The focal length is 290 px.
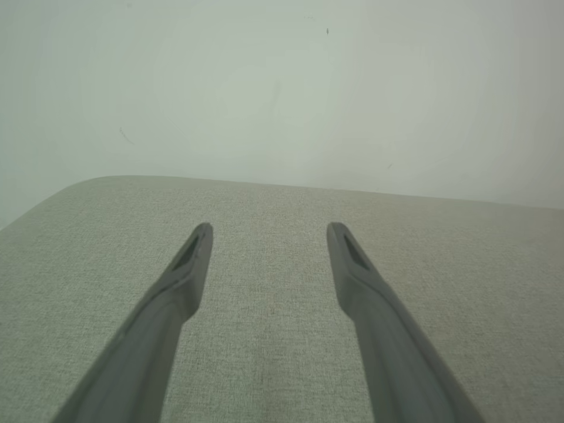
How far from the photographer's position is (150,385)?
60mm

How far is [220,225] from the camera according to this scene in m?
0.338

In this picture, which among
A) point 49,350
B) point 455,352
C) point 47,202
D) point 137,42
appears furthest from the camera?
point 137,42

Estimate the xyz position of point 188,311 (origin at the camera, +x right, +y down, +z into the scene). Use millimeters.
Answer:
(-27, 29, 82)

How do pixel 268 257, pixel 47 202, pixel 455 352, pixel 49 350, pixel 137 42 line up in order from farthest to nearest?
pixel 137 42 > pixel 47 202 > pixel 268 257 > pixel 455 352 > pixel 49 350

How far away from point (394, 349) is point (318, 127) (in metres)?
0.570

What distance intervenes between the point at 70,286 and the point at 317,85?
0.513 m

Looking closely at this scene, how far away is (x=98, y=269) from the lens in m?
0.263

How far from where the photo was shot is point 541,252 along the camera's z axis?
35.9cm

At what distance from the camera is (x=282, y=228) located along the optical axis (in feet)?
1.119

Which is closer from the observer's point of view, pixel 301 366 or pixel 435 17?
pixel 301 366

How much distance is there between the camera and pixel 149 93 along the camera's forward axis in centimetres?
54.9

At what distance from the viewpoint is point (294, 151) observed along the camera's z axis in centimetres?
61.7

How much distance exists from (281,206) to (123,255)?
0.201m

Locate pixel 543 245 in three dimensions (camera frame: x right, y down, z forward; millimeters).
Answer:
(337, 44, 377)

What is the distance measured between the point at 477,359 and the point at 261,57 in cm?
53.9

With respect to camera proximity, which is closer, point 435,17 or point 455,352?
point 455,352

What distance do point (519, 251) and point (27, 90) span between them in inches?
34.59

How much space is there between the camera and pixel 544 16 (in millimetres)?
518

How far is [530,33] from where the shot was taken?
531mm

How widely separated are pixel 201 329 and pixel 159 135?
48.7 centimetres

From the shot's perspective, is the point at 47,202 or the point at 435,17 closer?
the point at 47,202

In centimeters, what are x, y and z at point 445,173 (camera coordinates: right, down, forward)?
(36.6, -8.5, 65.6)
